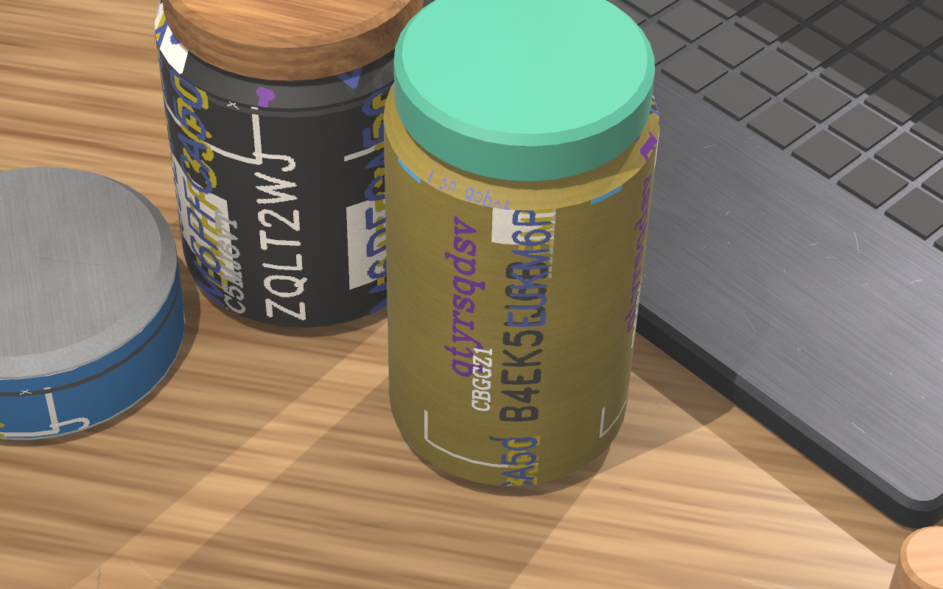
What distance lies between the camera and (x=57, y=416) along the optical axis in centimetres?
53.2

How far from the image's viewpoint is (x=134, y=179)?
619mm

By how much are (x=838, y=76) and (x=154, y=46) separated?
0.24 meters

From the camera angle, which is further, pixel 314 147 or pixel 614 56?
pixel 314 147

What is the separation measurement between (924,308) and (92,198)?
0.25 m

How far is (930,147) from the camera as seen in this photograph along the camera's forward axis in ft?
2.03

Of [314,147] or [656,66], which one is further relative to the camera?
[656,66]

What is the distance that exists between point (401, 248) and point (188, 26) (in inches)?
3.33

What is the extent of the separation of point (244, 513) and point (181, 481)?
0.85 inches

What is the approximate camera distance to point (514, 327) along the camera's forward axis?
1.575ft

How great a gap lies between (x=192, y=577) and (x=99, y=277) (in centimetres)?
9.1

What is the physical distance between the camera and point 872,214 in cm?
59.7

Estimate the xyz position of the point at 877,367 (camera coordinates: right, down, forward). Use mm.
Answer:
(118, 21, 552)

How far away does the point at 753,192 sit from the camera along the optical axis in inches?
23.73

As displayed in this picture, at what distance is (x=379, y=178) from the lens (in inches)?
21.04

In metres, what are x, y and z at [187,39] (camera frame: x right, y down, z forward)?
(-0.076, -0.068, 0.507)

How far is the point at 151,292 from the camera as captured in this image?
53.7 centimetres

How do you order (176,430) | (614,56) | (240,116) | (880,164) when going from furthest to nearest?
(880,164)
(176,430)
(240,116)
(614,56)

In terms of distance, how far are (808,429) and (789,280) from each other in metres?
0.06

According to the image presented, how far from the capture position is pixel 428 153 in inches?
18.01

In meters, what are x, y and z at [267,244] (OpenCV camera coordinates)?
(-0.059, -0.014, 0.543)

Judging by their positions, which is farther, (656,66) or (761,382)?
(656,66)

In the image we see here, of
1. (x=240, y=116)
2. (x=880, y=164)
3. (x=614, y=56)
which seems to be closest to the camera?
(x=614, y=56)
